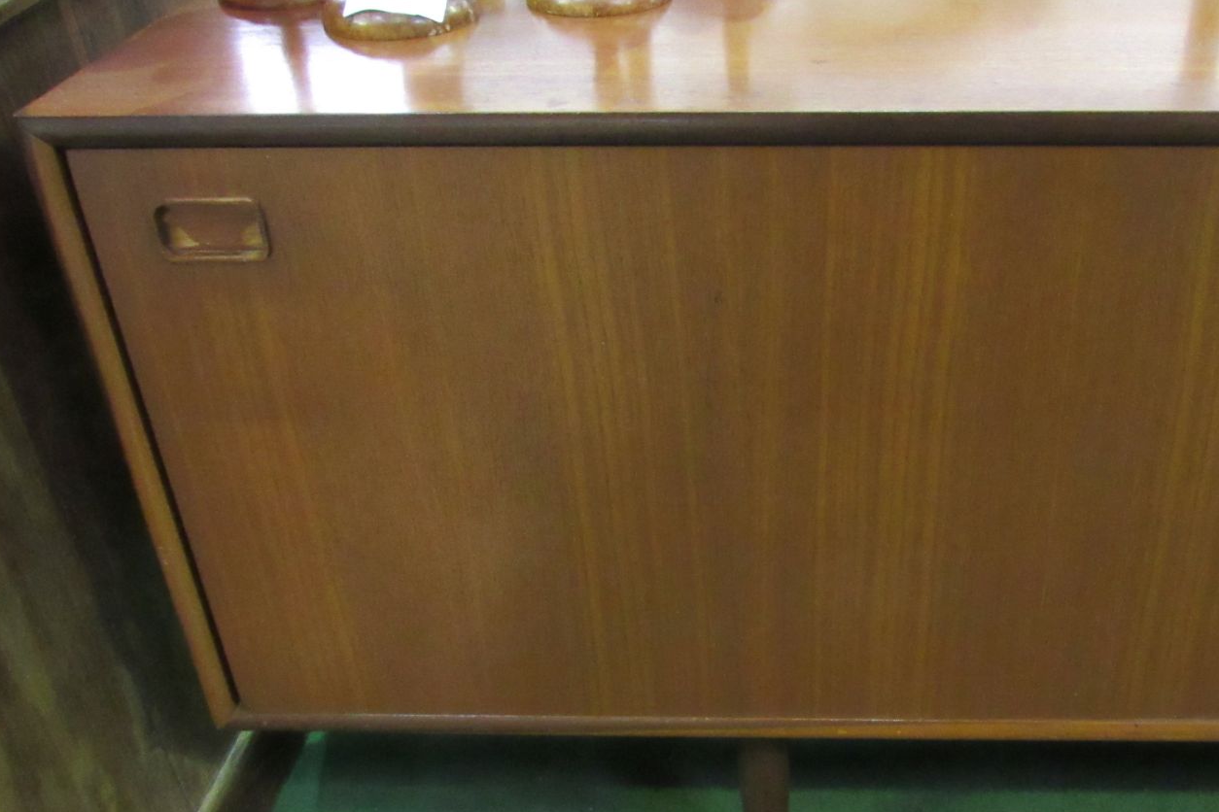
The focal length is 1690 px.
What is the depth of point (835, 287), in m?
0.923
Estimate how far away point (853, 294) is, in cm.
92.5
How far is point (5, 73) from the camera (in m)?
0.976
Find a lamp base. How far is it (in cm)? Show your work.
Pixel: (396, 19)
Endpoints: (324, 25), (476, 11)
Size in pixels = sqrt((476 - 324)^2 + (25 - 11)^2) = 153 px
Physical size: about 9.0 cm
Depth = focal length * physical size / size in pixels = 1690 * 9.0 / 153 = 99.4 cm
